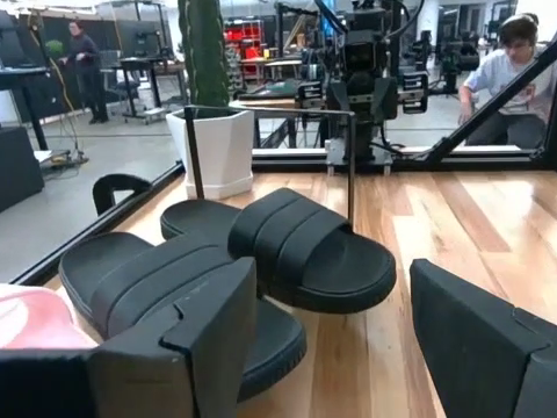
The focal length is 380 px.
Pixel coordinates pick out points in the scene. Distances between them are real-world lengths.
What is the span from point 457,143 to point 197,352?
743 millimetres

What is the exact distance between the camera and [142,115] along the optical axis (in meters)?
5.929

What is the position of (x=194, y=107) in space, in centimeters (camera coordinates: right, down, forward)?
(-13.2, -16.1, 60.6)

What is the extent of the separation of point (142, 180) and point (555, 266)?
2.034 feet

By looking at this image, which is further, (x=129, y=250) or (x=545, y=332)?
(x=129, y=250)

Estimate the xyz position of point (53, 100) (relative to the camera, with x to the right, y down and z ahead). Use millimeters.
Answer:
(-2481, -1203, 4323)

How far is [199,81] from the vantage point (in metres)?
0.617

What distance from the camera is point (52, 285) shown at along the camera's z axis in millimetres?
444

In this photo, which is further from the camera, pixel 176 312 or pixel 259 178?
pixel 259 178

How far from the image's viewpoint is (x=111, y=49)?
5203 mm

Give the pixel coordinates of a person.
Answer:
(511, 58)

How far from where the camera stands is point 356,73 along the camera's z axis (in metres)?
0.527

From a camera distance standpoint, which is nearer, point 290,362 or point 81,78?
point 290,362

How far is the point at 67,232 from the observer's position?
2690 millimetres

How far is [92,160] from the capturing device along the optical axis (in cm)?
434.0

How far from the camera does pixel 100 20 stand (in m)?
5.039

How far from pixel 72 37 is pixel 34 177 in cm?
235.0

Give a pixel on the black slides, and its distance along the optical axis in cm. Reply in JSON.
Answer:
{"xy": [277, 256], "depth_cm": 30.0}

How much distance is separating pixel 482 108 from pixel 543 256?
351 mm
